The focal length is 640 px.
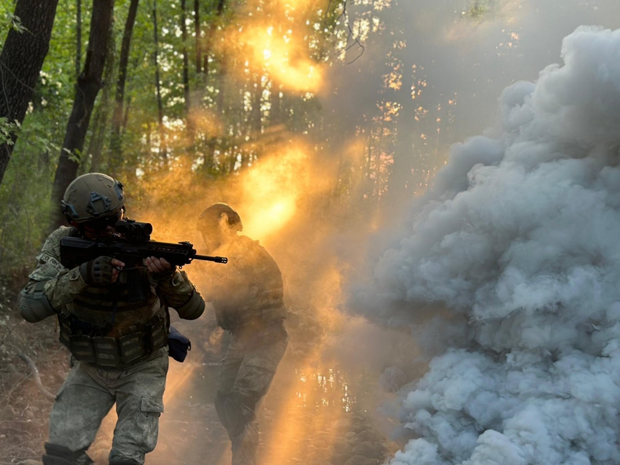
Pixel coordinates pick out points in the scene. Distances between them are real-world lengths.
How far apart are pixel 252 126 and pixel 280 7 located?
4649mm

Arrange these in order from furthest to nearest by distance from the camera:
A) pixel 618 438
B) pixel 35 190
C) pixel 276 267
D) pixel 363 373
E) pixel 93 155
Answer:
pixel 93 155
pixel 35 190
pixel 363 373
pixel 276 267
pixel 618 438

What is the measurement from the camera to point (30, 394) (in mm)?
6874

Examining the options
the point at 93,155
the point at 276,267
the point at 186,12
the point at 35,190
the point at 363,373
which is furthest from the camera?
the point at 186,12

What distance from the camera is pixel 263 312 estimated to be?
6.29 meters

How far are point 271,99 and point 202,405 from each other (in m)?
16.9

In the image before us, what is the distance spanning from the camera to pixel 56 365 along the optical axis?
8268 millimetres

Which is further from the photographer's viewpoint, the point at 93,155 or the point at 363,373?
the point at 93,155

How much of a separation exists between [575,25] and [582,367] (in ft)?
13.0

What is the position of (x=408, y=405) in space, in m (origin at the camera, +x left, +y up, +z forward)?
(-0.69, -1.21, 4.51)

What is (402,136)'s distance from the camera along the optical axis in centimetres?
2134

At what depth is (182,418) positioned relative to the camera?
7.24 m

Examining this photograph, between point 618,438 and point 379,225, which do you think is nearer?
point 618,438

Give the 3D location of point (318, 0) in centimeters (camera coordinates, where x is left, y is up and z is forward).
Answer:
(-23, 641, 1774)

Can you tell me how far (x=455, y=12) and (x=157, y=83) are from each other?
1420cm

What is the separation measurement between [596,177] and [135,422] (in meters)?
3.44

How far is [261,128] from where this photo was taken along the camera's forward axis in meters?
23.9

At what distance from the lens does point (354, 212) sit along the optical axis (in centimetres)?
1836

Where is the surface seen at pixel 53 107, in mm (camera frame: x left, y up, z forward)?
(4873, 2374, 12098)

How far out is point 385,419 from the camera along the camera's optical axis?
20.3 ft

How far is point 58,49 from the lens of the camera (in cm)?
1847

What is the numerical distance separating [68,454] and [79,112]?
6.95 m

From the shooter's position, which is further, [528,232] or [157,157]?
[157,157]
